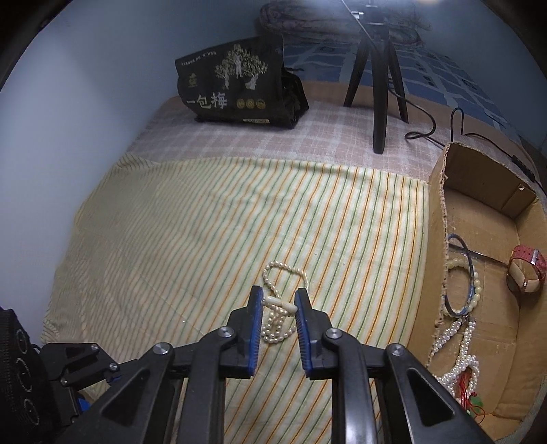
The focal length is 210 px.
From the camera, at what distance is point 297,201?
0.22 metres

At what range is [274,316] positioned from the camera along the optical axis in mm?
166

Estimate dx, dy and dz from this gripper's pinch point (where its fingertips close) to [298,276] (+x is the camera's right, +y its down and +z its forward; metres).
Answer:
(0.019, -0.002, 0.053)

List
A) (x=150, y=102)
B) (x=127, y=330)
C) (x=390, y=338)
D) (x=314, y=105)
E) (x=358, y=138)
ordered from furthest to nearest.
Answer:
1. (x=150, y=102)
2. (x=314, y=105)
3. (x=358, y=138)
4. (x=127, y=330)
5. (x=390, y=338)

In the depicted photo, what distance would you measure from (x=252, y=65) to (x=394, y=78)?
0.666 ft

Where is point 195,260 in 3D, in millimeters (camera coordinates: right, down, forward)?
(-87, 24, 213)

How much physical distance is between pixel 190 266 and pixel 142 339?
0.11 m

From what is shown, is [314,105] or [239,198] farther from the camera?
[314,105]

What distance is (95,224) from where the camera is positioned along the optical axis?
0.950 ft

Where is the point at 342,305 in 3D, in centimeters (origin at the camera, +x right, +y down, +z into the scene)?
(5.5, 5.6, 16.2)

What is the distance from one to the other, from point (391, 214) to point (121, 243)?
352 mm

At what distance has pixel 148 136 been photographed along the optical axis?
0.40 meters

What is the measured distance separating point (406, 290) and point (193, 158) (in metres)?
0.33

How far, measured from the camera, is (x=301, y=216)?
0.681 feet

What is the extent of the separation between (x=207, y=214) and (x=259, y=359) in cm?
16.6

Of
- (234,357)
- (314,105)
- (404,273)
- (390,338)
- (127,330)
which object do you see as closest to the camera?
(234,357)

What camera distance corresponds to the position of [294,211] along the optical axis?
21.2 cm

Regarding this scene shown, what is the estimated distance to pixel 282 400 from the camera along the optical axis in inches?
5.32

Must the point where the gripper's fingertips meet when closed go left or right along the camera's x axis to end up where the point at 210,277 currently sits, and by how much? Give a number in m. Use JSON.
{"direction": "left", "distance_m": 0.066}

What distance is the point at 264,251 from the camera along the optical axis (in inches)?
7.88

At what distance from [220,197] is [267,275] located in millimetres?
114

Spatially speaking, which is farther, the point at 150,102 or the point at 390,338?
the point at 150,102

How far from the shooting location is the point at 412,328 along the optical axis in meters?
0.14

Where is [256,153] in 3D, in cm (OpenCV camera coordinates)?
(-2.6, -11.5, 26.9)

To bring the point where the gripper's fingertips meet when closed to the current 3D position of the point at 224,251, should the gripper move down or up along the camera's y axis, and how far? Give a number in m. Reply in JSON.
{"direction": "up", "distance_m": 0.022}

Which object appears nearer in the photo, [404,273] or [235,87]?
[404,273]

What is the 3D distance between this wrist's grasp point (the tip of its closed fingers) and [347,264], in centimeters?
8.0
